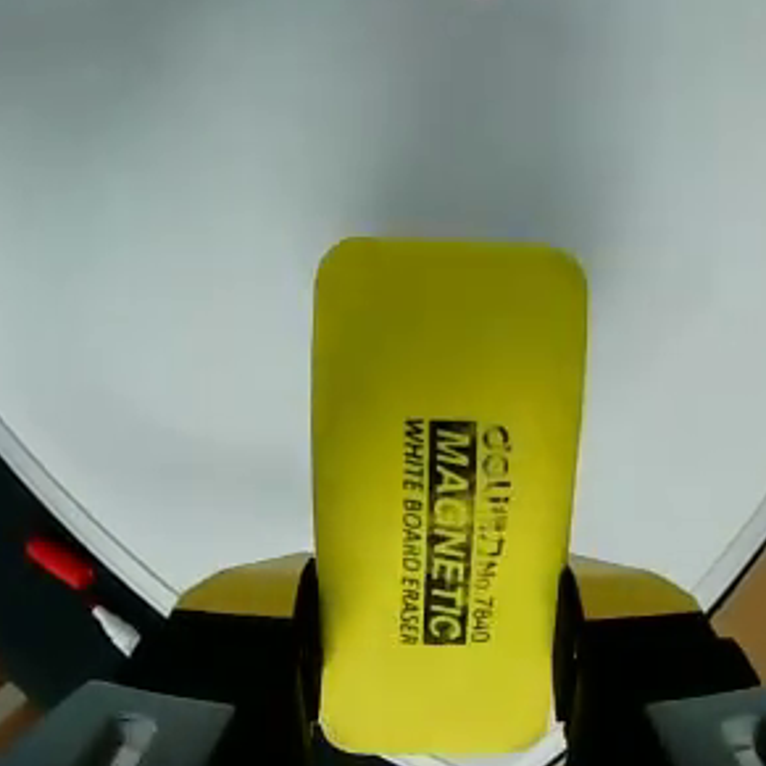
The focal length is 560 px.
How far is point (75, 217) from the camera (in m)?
0.220
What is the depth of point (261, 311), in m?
0.222
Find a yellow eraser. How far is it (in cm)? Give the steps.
Position in the image: (451, 343)
Edges: (314, 497), (572, 497)
Size in the image = 572 - 314 = 258 px
Real size: about 4.3 cm
Distance from the camera = focal length * real size / size in the image = 560 * 4.3 / 258 = 9.3 cm
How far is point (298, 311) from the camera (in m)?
0.222
